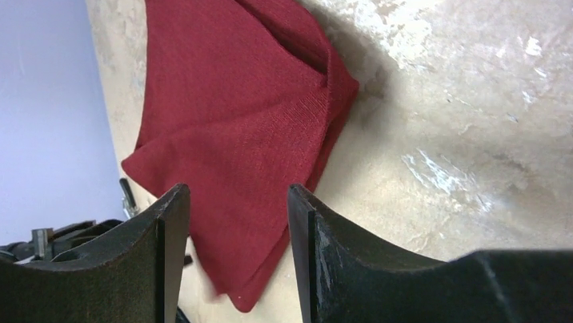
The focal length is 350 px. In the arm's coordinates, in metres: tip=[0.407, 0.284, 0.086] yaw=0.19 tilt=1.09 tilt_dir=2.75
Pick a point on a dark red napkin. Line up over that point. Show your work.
Dark red napkin: pixel (253, 88)
Where the gripper would land: (351, 156)
Gap right in the image ≈ -0.081 m
Gap up in the image ≈ 0.023 m
Image right, in the arm's axes = (cos(yaw), sin(yaw)) = (cos(0.19), sin(0.19)) = (0.982, 0.189)
Image up, in the arm's axes = (-sin(yaw), cos(yaw)) = (-0.189, 0.982)
Move = gap right · image right + gap up · image up = -0.081 · (0.982, 0.189) + 0.023 · (-0.189, 0.982) = (-0.084, 0.007) m
Target = tip + move = (0.407, 0.284) + (-0.084, 0.007) = (0.323, 0.291) m
Distance to move = √((-0.084)² + 0.007²) = 0.084 m
Lined up to begin with (within 0.02 m)? 0.084 ≥ 0.02, so no
